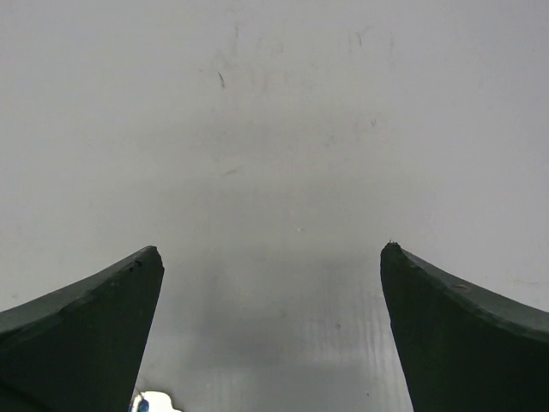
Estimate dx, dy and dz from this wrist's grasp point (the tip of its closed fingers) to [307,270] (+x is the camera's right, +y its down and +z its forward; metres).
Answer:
(0.021, 0.019, 0.068)

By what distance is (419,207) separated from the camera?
0.227m

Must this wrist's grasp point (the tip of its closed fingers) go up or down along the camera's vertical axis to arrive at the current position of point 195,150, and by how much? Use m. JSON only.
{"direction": "up", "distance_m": 0.055}

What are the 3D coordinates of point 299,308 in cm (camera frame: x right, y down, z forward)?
(1.4, 5.8, 21.0)

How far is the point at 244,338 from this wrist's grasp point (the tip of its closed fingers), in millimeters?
80

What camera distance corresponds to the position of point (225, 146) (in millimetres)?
243

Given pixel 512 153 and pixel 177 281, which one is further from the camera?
pixel 512 153

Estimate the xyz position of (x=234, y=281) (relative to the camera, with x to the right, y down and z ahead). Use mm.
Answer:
(-23, 44, 216)

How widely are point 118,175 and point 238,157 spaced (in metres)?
0.078

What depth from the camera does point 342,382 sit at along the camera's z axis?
0.198m

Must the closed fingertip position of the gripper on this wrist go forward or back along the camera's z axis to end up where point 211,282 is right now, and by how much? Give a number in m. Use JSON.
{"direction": "forward", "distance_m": 0.066}

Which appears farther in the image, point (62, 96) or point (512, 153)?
point (62, 96)

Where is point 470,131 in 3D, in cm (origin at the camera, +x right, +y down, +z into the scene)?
(12.9, -4.9, 24.3)

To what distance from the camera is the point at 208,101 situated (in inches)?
9.99

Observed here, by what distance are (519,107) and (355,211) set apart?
0.136 meters

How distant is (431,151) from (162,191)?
174mm

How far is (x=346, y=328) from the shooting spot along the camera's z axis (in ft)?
0.677

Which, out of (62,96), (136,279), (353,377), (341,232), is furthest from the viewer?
(62,96)

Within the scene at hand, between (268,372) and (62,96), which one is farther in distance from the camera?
(62,96)

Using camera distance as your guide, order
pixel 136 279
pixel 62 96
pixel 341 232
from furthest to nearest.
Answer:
1. pixel 62 96
2. pixel 341 232
3. pixel 136 279

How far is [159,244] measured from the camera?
8.80 inches

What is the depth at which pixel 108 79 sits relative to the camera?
261 millimetres

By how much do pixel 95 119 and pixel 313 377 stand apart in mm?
215

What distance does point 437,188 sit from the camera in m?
0.231

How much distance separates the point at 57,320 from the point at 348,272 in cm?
16.5

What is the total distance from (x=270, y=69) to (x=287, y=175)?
0.266 feet

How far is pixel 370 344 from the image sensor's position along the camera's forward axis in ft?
0.668
